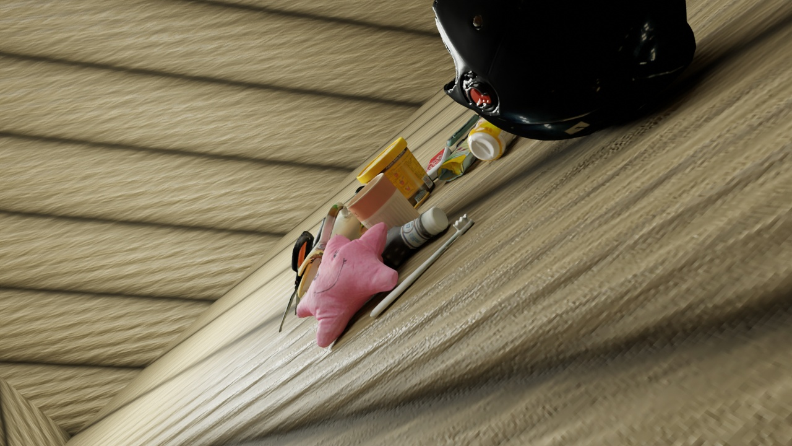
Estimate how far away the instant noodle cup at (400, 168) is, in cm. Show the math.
Opposite edges: (377, 156), (422, 204)
Real span parallel to the image plane ~ 12.8 cm
Apparent span = sqrt((422 - 377)**2 + (204 - 156)**2) = 66 px
Focal length ~ 570 px
Depth = focal length * real span / apparent span = 570 * 12.8 / 66 = 110.5 cm
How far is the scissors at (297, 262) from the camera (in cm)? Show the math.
Opposite edges: (326, 217), (279, 332)
Real span parallel to the image plane ~ 22.8 cm
Apparent span = sqrt((326 - 279)**2 + (332 - 217)**2) = 124 px
Depth = focal length * real span / apparent span = 570 * 22.8 / 124 = 104.8 cm
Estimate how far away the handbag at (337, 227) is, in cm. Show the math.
Opposite edges: (362, 225), (296, 294)
Real span parallel to the image plane ~ 16.3 cm
Apparent span = sqrt((362 - 296)**2 + (294 - 225)**2) = 95 px
Depth = focal length * real span / apparent span = 570 * 16.3 / 95 = 97.8 cm
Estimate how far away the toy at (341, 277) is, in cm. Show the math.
Opposite edges: (296, 314), (387, 231)
Real span parallel to the image plane ~ 17.7 cm
Apparent span = sqrt((387 - 296)**2 + (314 - 231)**2) = 123 px
Depth = focal length * real span / apparent span = 570 * 17.7 / 123 = 82.0 cm
